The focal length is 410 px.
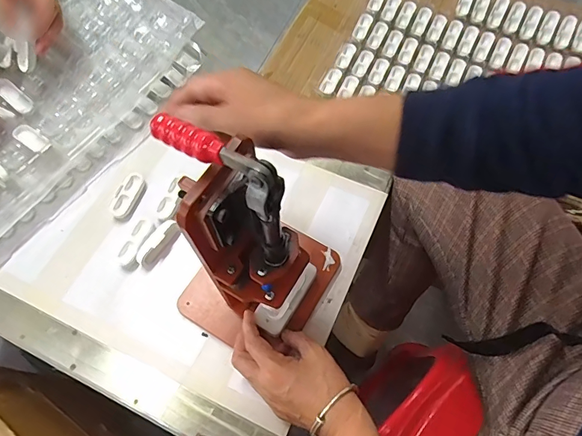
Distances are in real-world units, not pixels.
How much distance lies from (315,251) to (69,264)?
1.015 feet

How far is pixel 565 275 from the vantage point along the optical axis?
42.1cm

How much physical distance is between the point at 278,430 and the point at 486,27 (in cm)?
78.3

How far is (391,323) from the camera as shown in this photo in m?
0.662

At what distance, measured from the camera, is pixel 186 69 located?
62.9 centimetres

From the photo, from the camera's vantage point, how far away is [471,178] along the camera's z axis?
1.027 feet

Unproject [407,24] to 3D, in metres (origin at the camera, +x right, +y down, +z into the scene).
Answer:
(0.219, -0.362, 0.777)

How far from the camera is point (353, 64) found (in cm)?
73.6

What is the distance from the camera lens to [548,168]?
283 millimetres

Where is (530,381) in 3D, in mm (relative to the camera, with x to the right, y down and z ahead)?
(222, 152, 384)

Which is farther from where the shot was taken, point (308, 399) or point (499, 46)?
point (499, 46)

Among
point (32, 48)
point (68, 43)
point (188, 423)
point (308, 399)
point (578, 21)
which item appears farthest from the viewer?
point (578, 21)

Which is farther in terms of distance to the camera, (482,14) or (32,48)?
(482,14)

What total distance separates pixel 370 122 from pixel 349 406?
0.251 meters

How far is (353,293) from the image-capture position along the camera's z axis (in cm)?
69.1

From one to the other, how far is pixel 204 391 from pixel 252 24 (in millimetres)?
1354

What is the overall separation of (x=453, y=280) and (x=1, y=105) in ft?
2.079

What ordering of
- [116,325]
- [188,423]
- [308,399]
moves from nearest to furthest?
[308,399], [188,423], [116,325]

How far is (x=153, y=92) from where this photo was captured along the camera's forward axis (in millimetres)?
622

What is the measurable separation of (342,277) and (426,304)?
2.268 feet

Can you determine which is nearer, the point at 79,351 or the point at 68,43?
the point at 79,351

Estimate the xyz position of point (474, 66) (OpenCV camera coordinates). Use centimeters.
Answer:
(34.1, -28.2, 77.0)

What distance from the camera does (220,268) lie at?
0.368 metres
